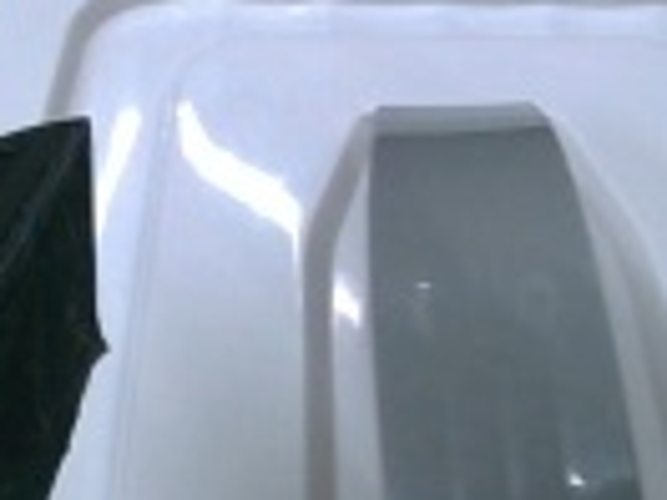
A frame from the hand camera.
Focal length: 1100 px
> How far off is the spot at pixel 558,265 from the spot at pixel 386,138 (centimeters)? Round it.
3 cm
> nearer the camera? the spot at pixel 467,143 or the spot at pixel 209,340
(a) the spot at pixel 467,143 (b) the spot at pixel 209,340
(a)
> Tell me the distance from the viewpoint to the spot at pixel 285,78.
(a) 13 cm (b) 19 cm
(b)
> distance camera the spot at pixel 386,138
(a) 60 cm (b) 29 cm (c) 15 cm (d) 7 cm
(c)
> Would you say the spot at pixel 522,436 is behind the spot at pixel 154,148, depth-wise, from the camera's view?
(a) Yes (b) No
(b)
> Would the spot at pixel 558,265 be more than 6 cm from the camera in this shot?
(a) No (b) Yes
(b)
